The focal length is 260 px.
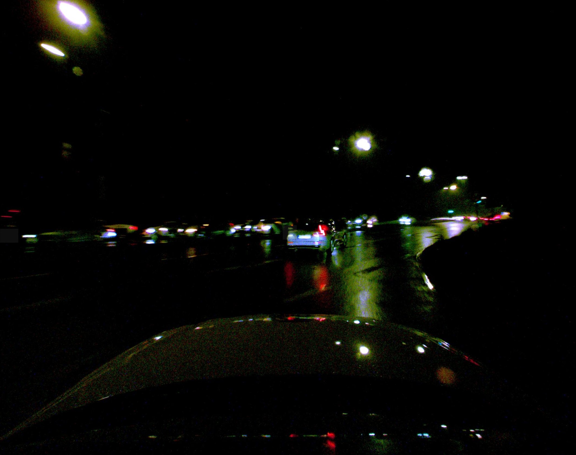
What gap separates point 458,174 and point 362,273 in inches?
564

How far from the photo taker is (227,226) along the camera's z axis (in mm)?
19567

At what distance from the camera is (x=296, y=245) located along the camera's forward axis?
1001 centimetres

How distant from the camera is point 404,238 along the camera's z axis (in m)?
17.1

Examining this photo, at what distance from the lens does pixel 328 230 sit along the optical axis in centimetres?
1061

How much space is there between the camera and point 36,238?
16565mm

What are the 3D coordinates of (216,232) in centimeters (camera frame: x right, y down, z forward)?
(-511, 34, 1875)

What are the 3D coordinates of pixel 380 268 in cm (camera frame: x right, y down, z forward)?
(264, 116, 766)

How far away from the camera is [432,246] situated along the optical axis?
10654mm

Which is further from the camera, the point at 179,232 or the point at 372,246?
the point at 179,232

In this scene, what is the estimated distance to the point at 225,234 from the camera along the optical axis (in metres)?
19.6

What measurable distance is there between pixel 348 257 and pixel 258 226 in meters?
13.8

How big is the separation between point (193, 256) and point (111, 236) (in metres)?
13.4

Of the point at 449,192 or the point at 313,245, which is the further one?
the point at 449,192

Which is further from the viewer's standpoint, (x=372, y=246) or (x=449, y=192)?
(x=449, y=192)

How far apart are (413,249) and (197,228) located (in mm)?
13126

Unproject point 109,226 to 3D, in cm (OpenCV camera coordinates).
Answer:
(-1335, -10, 1971)

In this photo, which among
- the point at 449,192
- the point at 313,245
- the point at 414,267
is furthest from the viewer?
the point at 449,192

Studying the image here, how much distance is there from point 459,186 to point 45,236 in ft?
87.9

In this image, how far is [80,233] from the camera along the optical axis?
18219 millimetres

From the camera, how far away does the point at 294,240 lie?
10143 mm

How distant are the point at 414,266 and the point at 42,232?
21.4 metres

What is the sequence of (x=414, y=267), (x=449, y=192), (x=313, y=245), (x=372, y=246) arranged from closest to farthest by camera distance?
(x=414, y=267) → (x=313, y=245) → (x=372, y=246) → (x=449, y=192)
